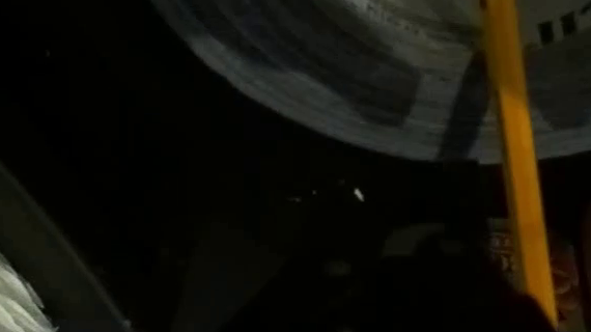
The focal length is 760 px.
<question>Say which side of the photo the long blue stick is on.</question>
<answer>The long stick is on the right side, but it is yellow-orange, not blue.</answer>
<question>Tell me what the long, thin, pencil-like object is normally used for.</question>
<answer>If it is a pencil, as it appears to be, it is normally used for writing or drawing.</answer>
<question>Depth reading at point 0,317? (in m)</question>
<answer>around 0.276 meters</answer>
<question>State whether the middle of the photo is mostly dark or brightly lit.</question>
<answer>Mostly dark</answer>
